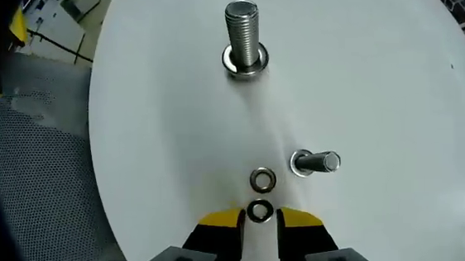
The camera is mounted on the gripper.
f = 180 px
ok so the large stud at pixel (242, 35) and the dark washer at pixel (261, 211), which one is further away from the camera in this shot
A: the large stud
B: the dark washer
B: the dark washer
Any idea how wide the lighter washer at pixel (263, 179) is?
2.0 centimetres
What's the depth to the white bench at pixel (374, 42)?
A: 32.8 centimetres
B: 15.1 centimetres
B: 15.1 centimetres
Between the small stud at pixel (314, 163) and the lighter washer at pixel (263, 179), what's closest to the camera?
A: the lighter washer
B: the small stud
B: the small stud
